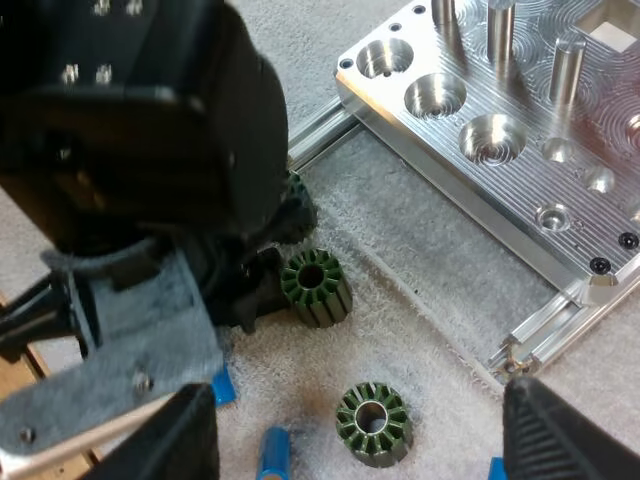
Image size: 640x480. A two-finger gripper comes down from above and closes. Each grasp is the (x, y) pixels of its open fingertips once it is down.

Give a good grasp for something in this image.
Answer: [[538, 99], [588, 57]]

